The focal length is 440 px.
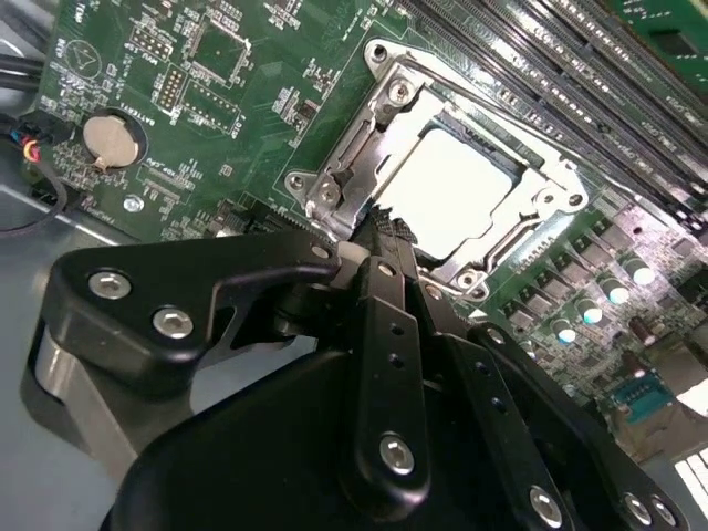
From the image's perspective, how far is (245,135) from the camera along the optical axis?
0.537ft

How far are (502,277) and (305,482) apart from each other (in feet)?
0.50

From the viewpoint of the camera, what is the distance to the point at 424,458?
6.4 cm

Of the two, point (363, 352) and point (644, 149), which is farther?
point (644, 149)

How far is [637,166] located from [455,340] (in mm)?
116

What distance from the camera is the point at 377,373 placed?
0.08 meters

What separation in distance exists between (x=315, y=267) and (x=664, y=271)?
16.4 cm

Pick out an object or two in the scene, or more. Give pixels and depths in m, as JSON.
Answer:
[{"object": "green motherboard", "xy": [221, 101], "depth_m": 0.157}, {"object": "pale silvery-beige square cpu", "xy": [448, 189], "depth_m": 0.163}, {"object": "thin silvery metal cpu cover", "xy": [366, 144], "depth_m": 0.158}]

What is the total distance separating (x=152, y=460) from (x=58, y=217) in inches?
6.39

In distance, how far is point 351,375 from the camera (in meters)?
0.08

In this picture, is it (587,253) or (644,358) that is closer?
(587,253)

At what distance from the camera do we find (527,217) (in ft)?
0.57

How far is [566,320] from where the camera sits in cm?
20.3

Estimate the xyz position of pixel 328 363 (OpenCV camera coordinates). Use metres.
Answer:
(-0.005, 0.019, 0.084)

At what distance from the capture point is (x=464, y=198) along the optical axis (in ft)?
0.54

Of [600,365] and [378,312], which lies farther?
[600,365]

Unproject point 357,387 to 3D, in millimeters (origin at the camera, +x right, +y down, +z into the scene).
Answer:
(1, 21, 73)

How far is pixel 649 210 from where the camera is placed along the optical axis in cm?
17.2
